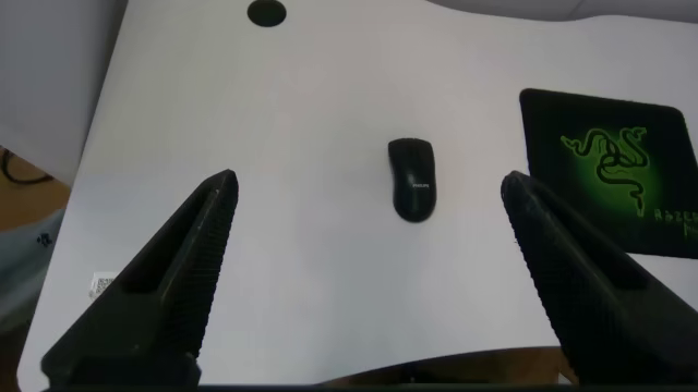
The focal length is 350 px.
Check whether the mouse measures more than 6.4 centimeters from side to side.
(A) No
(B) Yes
(A) No
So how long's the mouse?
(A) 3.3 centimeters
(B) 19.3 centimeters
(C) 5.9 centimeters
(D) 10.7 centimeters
(D) 10.7 centimeters
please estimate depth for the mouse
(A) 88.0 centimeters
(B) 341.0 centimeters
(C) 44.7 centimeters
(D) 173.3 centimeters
(C) 44.7 centimeters
